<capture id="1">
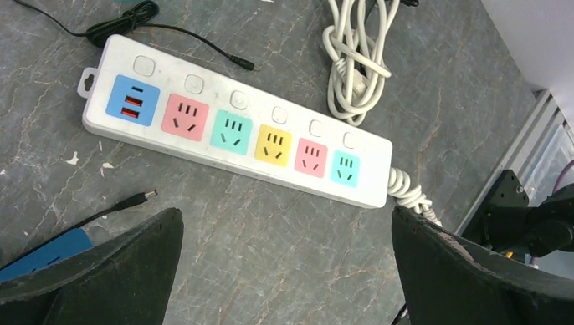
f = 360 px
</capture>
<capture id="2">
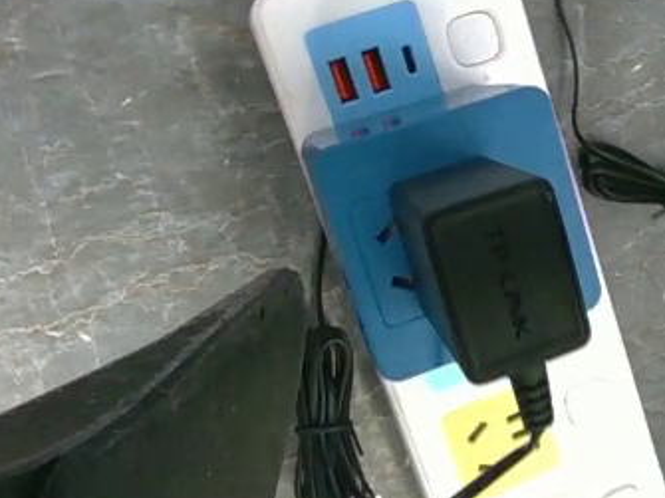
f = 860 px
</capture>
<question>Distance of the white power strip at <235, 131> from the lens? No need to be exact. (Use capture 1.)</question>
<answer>About 0.32 m.</answer>
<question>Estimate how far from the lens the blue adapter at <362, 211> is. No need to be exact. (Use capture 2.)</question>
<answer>The depth is 0.20 m.</answer>
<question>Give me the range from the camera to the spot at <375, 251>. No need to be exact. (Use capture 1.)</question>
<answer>Maybe 0.42 m.</answer>
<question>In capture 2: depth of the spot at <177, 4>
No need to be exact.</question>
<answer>0.27 m or so.</answer>
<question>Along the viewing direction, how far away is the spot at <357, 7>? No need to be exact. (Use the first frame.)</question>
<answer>Estimated at 0.42 m.</answer>
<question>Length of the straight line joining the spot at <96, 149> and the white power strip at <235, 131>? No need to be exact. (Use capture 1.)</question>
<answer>I'd say 0.11 m.</answer>
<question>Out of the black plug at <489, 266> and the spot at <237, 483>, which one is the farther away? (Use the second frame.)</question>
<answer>The black plug at <489, 266> sits farther back.</answer>
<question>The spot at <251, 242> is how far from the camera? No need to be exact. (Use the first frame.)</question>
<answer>About 0.35 m.</answer>
